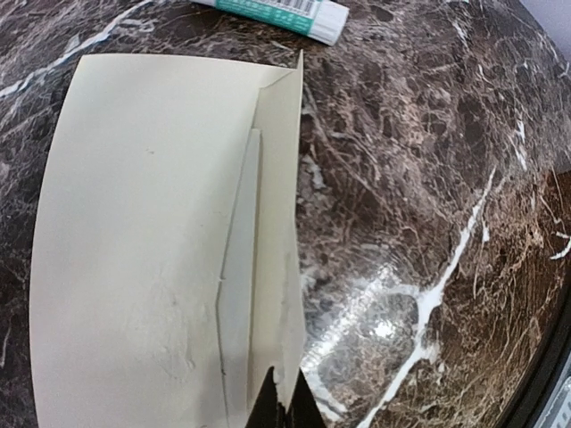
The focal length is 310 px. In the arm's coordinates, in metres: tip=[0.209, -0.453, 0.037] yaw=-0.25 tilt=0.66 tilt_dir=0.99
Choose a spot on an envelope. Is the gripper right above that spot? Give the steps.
Envelope: pixel (165, 290)
Where the gripper would land: (274, 364)
Error right in the picture ≈ -0.041 m
Error up in the picture ≈ 0.030 m
Picture right, in the arm's axes = (cos(yaw), sin(yaw)) = (cos(-0.25), sin(-0.25)) = (0.969, -0.247)
Picture up, in the arm's axes = (-sin(yaw), cos(yaw)) = (0.247, 0.969)
Move = error right × picture right + error up × picture up = -0.041 × (0.969, -0.247) + 0.030 × (0.247, 0.969) = (-0.032, 0.039) m
Target = tip + move = (0.209, -0.453) + (-0.032, 0.039) = (0.177, -0.414) m
Distance to move = √((-0.032)² + 0.039²) = 0.050 m
Lined up (within 0.02 m)? 0.050 ≥ 0.02, so no
